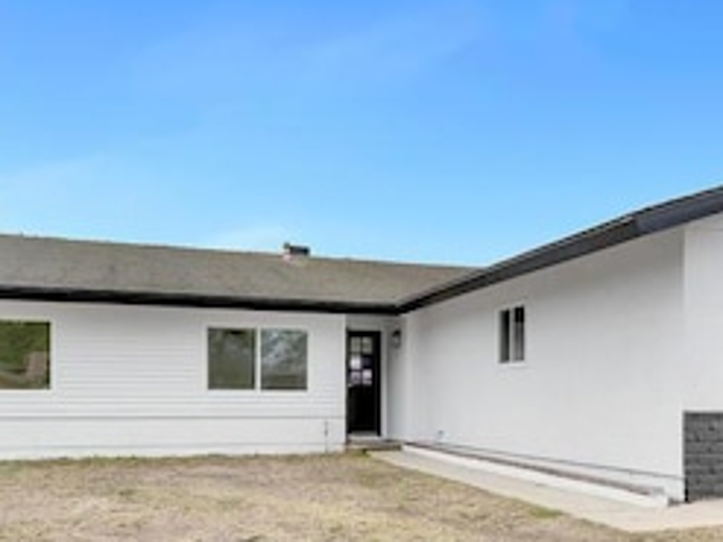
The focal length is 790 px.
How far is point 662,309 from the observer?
28.2 ft

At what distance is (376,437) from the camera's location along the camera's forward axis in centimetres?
1600

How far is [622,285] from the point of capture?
9.43 m

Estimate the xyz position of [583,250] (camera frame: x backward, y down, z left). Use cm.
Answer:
(-926, -18, -265)

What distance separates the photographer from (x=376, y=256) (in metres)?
20.5

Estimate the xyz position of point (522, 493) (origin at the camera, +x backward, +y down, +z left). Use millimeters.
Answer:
(-8918, 2664, -1930)

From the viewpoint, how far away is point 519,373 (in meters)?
11.6

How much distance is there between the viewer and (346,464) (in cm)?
1273

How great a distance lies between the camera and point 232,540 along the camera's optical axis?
6453 mm

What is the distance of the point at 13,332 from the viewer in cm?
1361

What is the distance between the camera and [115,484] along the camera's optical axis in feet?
33.4

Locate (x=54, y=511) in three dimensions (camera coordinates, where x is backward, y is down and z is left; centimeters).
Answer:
(-807, 252, 314)
